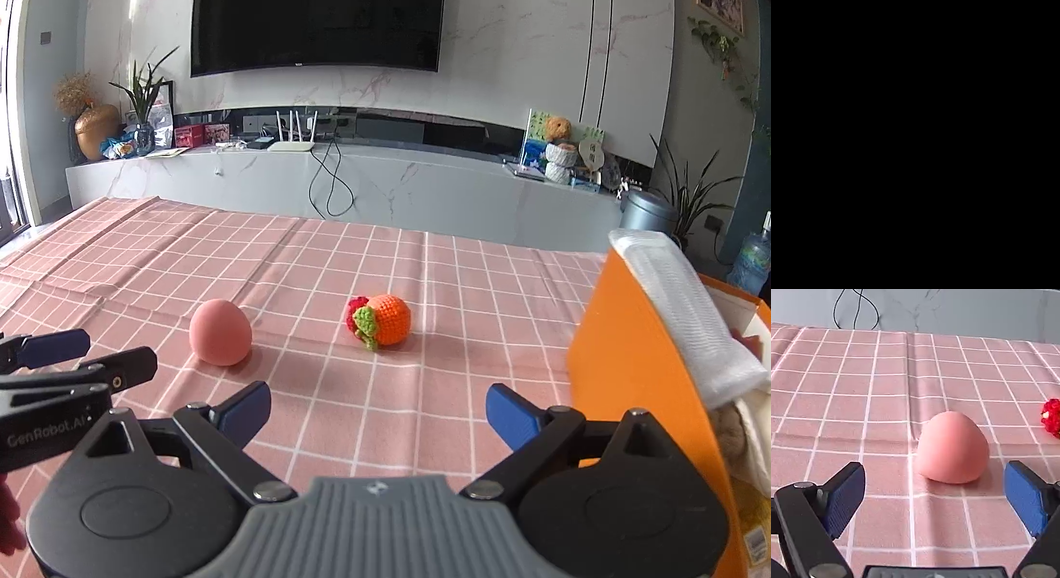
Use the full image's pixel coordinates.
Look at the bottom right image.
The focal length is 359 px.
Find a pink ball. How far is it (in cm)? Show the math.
Position in the image: (953, 447)
Edge pixels: (918, 440), (989, 456)
Size in pixels = √((989 - 918)² + (456 - 440)²) = 73 px
Physical size ≈ 5.3 cm
Distance from the camera = focal length × physical size / size in pixels = 359 × 5.3 / 73 = 26.1 cm
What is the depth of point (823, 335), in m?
0.502
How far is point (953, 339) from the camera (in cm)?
53.3
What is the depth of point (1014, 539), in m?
0.218
